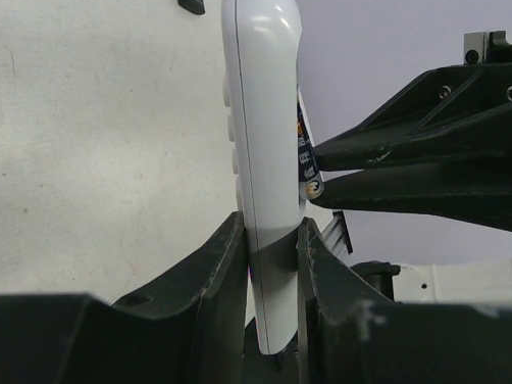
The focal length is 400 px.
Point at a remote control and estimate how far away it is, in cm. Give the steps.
Pixel: (262, 133)
Edge pixels: (236, 161), (298, 158)
Size in the image = √((298 - 236)² + (161 - 158)²) = 62 px
Actual size ≈ 1.8 cm
Depth = focal length × actual size / size in the image = 400 × 1.8 / 62 = 11.6 cm
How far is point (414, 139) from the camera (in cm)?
13.3
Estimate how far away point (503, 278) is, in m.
0.439
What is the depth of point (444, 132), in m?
0.130
